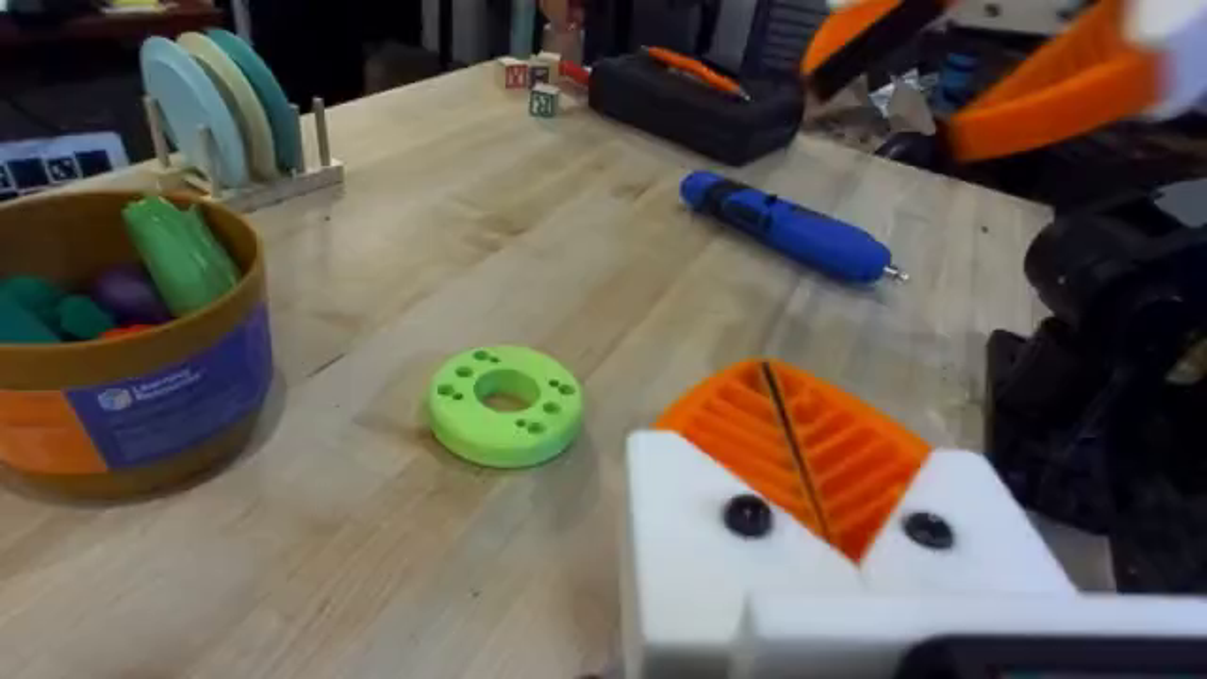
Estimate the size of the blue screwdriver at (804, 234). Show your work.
Actual span ≈ 22.6 cm
Opposite edges: (684, 183), (905, 278)
Apparent span = √((905 − 684)² + (278 − 183)²) = 241 px
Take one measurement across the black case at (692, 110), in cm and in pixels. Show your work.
Actual span ≈ 26.4 cm
Opposite edges: (589, 92), (796, 129)
Apparent span = √((796 − 589)² + (129 − 92)²) = 210 px
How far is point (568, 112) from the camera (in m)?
0.874
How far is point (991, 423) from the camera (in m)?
0.460
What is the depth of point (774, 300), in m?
0.569
